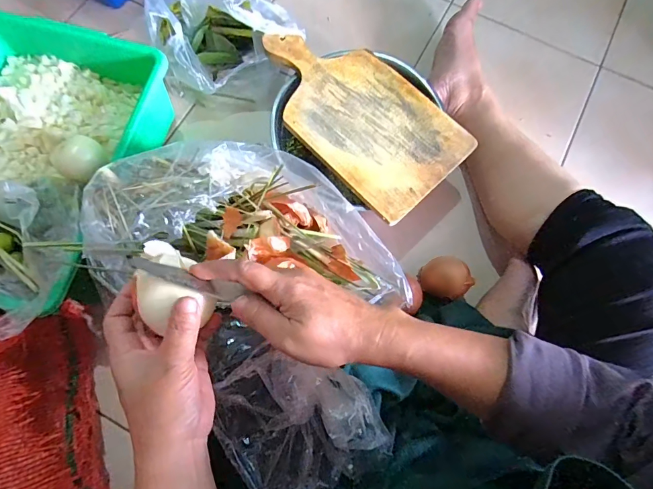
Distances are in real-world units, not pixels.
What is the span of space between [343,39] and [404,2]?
151 millimetres

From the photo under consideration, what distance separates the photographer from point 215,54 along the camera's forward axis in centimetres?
66.6

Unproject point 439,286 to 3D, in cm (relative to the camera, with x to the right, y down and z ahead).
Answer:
(15.6, 5.8, 52.8)

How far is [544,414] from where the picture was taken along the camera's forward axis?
0.848ft

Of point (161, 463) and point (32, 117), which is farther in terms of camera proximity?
point (32, 117)

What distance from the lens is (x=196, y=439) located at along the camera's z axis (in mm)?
283

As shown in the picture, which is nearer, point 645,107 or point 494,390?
point 494,390

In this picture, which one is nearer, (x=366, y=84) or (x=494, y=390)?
(x=494, y=390)

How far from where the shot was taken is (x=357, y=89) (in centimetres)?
55.4

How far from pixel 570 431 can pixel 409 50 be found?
2.095 feet

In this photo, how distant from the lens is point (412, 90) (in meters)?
0.555

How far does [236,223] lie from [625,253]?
44.4 centimetres

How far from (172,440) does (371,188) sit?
14.41 inches

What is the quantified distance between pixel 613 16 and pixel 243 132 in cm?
73.6

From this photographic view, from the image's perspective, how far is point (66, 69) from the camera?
1.873 ft

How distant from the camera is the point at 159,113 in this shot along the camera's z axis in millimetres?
555

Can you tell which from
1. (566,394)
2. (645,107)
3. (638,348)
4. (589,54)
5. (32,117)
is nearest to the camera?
(566,394)

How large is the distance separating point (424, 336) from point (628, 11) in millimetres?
842

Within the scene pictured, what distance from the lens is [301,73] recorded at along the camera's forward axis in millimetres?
561

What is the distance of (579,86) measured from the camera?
2.181 ft

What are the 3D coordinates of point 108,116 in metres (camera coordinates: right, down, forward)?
(-0.319, -0.187, 0.555)

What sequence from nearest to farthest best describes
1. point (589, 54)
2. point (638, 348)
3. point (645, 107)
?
1. point (638, 348)
2. point (645, 107)
3. point (589, 54)

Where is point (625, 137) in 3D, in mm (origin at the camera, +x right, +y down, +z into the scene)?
(492, -176, 625)
